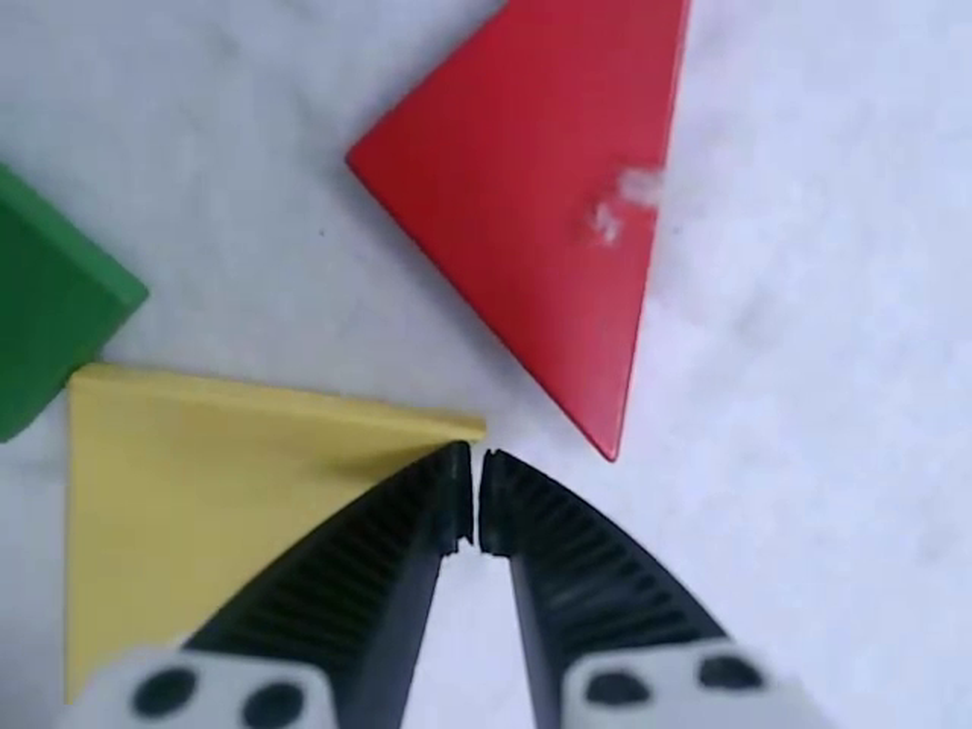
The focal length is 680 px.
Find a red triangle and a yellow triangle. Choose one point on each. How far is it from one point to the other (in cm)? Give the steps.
Red triangle: at (501, 166), depth ≈ 10.0 cm
Yellow triangle: at (201, 477), depth ≈ 11.6 cm
Gap across the image ≈ 7.0 cm
Depth gap = 11.6 − 10.0 = 1.6 cm
Total distance = √(gap across the image² + depth gap²) = √(7.0² + 1.6²) = 7.2 cm
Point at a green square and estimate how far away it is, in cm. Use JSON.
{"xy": [69, 295], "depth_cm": 10.3}
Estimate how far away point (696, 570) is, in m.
0.132
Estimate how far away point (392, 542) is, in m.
0.100
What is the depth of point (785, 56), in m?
0.105
